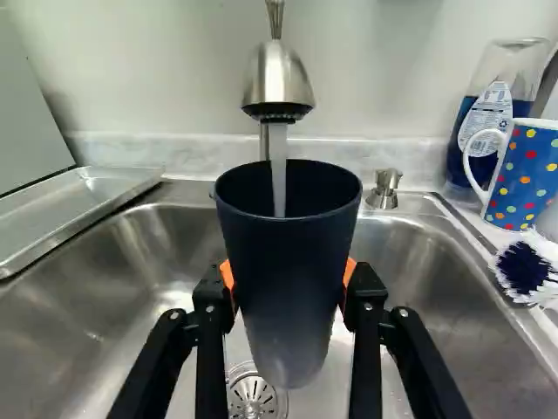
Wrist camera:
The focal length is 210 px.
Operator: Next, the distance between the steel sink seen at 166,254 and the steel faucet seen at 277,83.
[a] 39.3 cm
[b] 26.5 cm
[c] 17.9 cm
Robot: a
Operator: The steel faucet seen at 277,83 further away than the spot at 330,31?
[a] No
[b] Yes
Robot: a
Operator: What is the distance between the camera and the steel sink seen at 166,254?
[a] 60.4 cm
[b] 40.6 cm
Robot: b
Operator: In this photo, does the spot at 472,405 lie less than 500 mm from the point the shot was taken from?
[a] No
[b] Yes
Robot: b
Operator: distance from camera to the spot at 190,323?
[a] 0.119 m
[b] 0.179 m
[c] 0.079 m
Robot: a
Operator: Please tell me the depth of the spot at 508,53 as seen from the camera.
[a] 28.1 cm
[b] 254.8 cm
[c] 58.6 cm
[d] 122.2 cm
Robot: a
